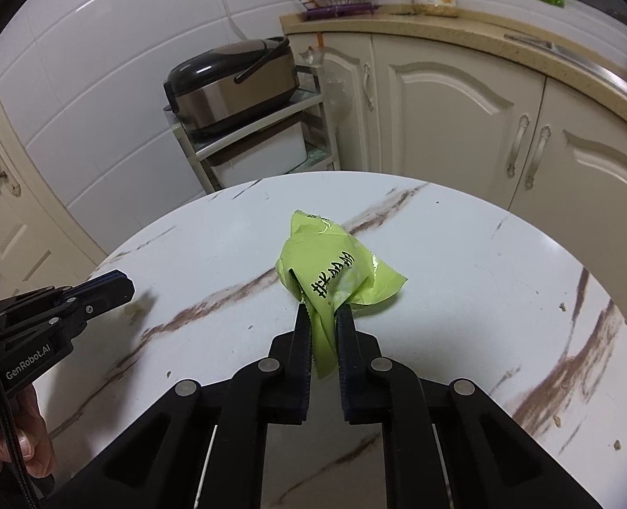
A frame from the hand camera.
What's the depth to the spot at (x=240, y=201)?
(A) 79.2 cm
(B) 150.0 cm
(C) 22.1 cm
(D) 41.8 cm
C
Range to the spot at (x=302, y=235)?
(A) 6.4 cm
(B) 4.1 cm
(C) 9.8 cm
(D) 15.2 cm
D
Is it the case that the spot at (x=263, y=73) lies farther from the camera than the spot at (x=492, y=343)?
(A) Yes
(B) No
A
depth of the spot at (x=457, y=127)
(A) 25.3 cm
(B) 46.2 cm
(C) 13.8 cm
B
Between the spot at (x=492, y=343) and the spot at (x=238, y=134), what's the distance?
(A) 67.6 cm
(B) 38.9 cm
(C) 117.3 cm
A
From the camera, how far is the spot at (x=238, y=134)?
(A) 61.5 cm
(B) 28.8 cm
A
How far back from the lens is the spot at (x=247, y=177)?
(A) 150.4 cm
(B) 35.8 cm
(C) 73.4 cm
C
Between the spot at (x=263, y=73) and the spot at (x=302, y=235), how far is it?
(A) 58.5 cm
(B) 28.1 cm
A
